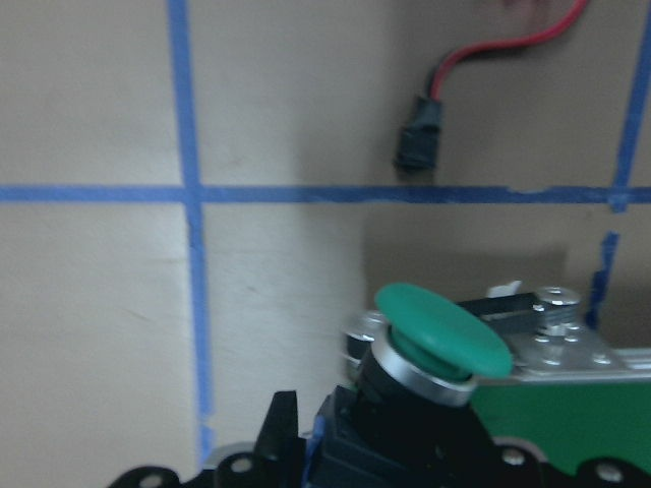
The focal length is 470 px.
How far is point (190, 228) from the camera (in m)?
0.270
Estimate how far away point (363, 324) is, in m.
0.223
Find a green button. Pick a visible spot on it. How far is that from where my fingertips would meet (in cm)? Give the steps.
Where the fingertips would meet: at (364, 415), depth ≈ 16.0 cm
Green button: at (441, 338), depth ≈ 13.8 cm
Forward = object depth − fingertip depth = 13.8 − 16.0 = -2.2 cm
Right of the fingertips ≈ 2.1 cm
Down from the fingertips ≈ -3.1 cm
Total distance = √(forward² + right² + down²) = √((-2.2)² + 2.1² + (-3.1)²) = 4.3 cm
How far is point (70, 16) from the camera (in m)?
0.234
